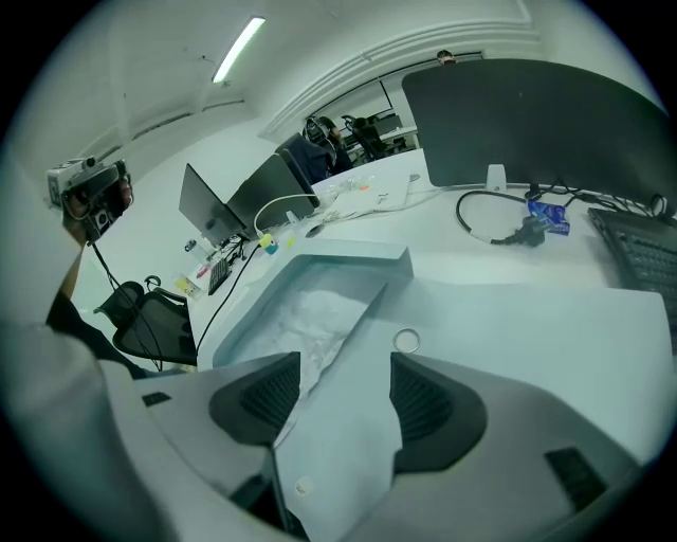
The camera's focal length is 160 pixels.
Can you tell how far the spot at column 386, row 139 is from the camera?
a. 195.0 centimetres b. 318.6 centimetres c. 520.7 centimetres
a.
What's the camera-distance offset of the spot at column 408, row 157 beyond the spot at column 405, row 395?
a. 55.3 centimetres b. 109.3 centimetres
a.
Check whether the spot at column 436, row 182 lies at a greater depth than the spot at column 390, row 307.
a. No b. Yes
b.
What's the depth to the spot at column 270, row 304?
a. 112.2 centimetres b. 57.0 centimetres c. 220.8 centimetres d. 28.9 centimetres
d.
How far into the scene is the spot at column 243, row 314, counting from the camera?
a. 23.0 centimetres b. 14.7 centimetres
a.
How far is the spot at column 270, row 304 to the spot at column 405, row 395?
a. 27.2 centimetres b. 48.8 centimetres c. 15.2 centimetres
a.
